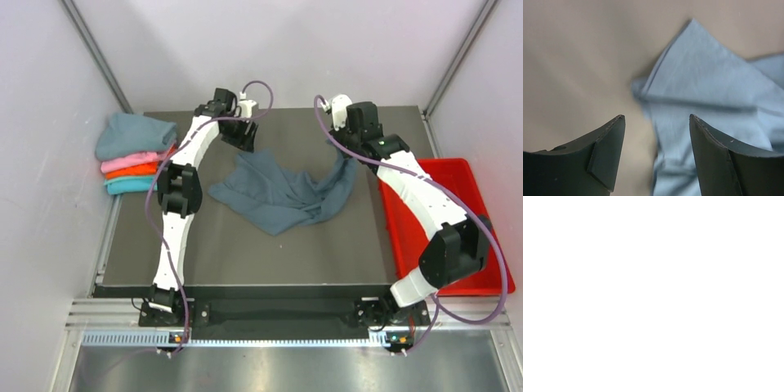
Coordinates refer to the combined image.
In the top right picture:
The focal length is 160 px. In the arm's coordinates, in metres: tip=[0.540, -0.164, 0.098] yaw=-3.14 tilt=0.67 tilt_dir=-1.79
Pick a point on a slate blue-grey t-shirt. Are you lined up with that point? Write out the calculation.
Slate blue-grey t-shirt: pixel (706, 94)
Going straight down, the gripper lands at: (649, 102)
Offset right in the image ≈ 0.081 m
Offset up in the image ≈ 0.008 m
Image right, in the arm's axes = (cos(yaw), sin(yaw)) = (cos(-3.14), sin(-3.14)) = (-1.000, -0.002)
Image up, in the arm's axes = (-sin(yaw), cos(yaw)) = (0.002, -1.000)
Move = offset right * image right + offset up * image up = 0.081 * (-1.000, -0.002) + 0.008 * (0.002, -1.000) = (-0.081, -0.008) m
Goal = tip + move = (0.540, -0.164) + (-0.081, -0.008) = (0.459, -0.172) m
Length of the move = sqrt((-0.081)^2 + (-0.008)^2) = 0.081 m
Lined up (within 0.02 m)? 0.081 >= 0.02, so no
